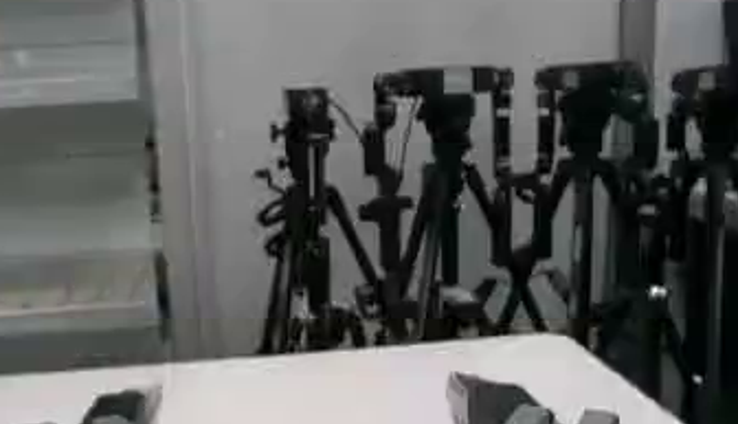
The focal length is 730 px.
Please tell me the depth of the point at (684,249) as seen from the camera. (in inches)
Around 55.7 in
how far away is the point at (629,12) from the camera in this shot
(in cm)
Around 185.1 cm
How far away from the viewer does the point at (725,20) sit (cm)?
Around 189.2 cm
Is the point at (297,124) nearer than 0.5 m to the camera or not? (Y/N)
N
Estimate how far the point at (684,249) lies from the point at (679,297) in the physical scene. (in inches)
Around 3.6 in
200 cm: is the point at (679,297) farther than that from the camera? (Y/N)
N
